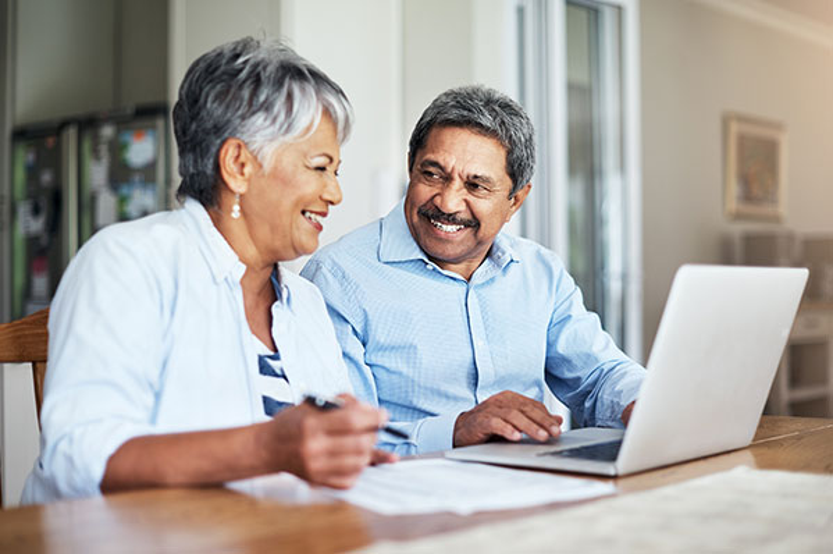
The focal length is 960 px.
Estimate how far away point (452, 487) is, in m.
1.02
